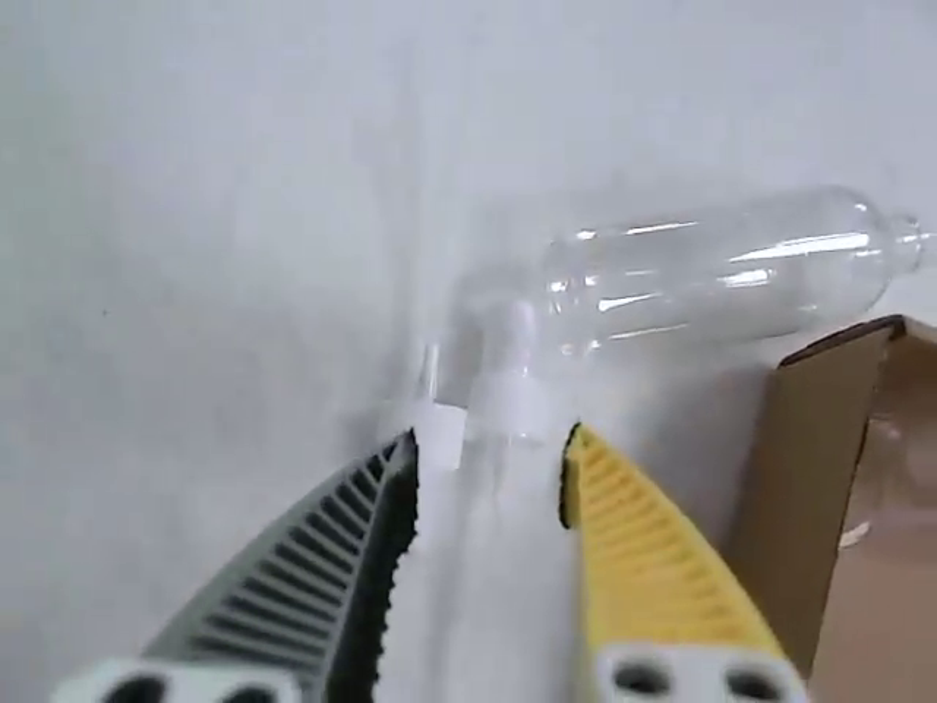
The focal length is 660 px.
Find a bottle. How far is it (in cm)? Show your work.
Pixel: (798, 259)
Edges: (723, 207), (747, 341)
Apparent size = √((747 - 723)² + (341 - 207)²) = 136 px
Real size ≈ 4.7 cm
Depth = focal length × real size / apparent size = 660 × 4.7 / 136 = 22.8 cm
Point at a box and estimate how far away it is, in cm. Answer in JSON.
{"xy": [851, 611], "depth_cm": 19.0}
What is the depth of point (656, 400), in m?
0.20
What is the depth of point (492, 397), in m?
0.19
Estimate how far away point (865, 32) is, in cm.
25.8
